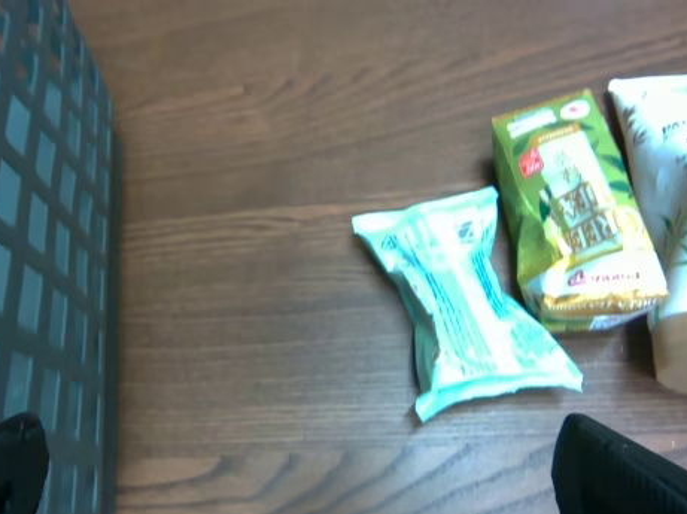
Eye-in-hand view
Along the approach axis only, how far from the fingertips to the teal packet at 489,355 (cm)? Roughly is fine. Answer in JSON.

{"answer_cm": 13}

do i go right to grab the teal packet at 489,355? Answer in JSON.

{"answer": true}

